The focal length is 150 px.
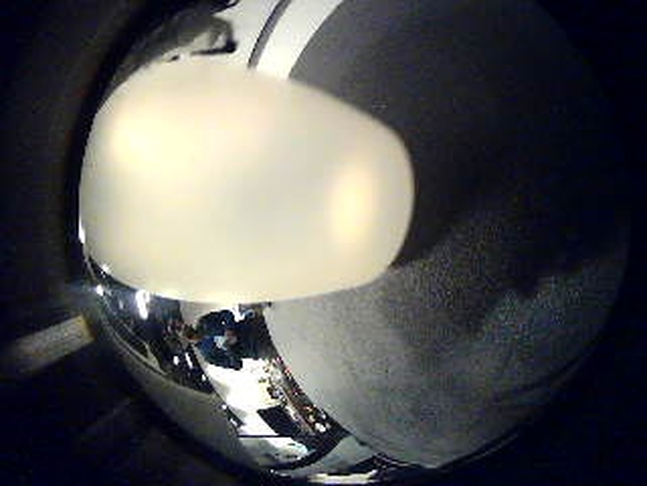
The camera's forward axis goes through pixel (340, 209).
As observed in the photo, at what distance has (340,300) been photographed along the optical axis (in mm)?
95

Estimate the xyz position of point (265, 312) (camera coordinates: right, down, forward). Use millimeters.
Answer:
(-272, 324, 355)

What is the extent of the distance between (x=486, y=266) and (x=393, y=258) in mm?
37

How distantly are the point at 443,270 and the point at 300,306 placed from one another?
0.550 feet

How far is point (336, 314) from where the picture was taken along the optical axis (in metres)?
0.10

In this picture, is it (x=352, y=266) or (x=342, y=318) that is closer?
(x=352, y=266)

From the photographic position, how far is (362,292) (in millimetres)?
80

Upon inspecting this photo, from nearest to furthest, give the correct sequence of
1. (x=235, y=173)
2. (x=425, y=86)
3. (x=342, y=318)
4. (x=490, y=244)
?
(x=235, y=173) < (x=490, y=244) < (x=425, y=86) < (x=342, y=318)

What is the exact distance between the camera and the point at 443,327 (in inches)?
1.76

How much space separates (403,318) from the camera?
5.9 cm

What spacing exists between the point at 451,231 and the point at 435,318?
0.04 metres

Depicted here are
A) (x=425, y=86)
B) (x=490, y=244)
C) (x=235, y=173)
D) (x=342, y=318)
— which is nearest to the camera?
(x=235, y=173)

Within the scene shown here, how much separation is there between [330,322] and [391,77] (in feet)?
0.59

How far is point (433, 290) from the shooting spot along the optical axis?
0.05m

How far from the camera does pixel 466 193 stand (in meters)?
0.05

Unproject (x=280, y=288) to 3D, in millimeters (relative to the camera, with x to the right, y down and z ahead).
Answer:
(-16, 17, 27)

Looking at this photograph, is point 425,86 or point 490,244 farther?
point 425,86

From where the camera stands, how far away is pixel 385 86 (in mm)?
78

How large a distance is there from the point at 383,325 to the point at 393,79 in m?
0.14

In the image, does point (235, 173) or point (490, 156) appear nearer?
point (235, 173)

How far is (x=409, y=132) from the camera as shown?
0.07 m

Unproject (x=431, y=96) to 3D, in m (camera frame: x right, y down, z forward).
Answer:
(0.036, -0.052, 0.058)

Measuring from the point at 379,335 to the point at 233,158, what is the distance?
0.10 m
